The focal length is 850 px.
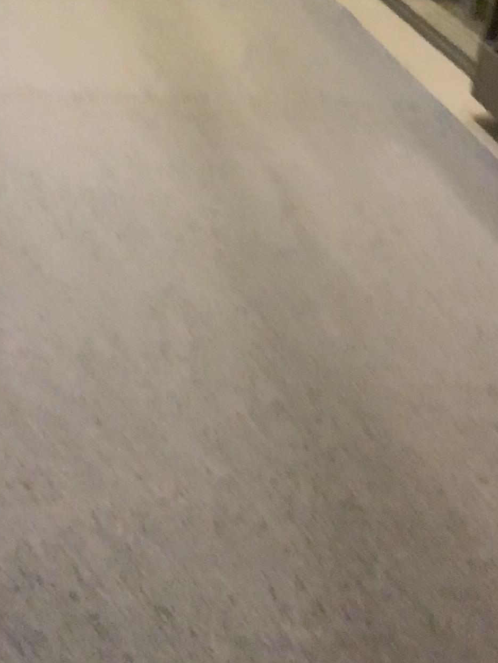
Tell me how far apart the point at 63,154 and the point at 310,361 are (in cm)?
136

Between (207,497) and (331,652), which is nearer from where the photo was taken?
(331,652)

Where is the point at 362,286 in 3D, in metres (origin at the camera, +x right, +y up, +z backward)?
(0.33, 0.13, -2.44)

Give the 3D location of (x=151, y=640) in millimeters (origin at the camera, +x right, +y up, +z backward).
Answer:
(-168, -532, -1501)

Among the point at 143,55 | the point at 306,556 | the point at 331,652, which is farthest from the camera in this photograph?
the point at 143,55

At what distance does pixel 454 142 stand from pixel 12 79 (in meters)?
1.86

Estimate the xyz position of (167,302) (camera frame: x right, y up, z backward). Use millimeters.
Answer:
(-222, 81, -2310)

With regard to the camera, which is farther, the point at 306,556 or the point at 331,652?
the point at 306,556

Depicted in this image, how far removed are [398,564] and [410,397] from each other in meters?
0.50

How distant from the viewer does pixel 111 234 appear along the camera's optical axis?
8.43ft

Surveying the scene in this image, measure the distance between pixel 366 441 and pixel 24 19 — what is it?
322 cm

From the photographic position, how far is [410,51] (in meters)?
4.25

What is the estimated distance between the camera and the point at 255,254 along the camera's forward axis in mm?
2539

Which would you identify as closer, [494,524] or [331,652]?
[331,652]

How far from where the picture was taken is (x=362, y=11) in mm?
4815

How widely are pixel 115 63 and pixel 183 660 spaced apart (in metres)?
2.95

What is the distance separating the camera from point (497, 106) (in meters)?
3.25

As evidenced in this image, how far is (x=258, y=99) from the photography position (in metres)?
3.56

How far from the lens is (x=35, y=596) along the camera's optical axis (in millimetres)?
1552

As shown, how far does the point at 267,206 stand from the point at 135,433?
1.14 m

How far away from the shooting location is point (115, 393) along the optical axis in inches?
78.5

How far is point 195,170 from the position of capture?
9.71ft

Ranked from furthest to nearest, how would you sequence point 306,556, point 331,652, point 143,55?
1. point 143,55
2. point 306,556
3. point 331,652
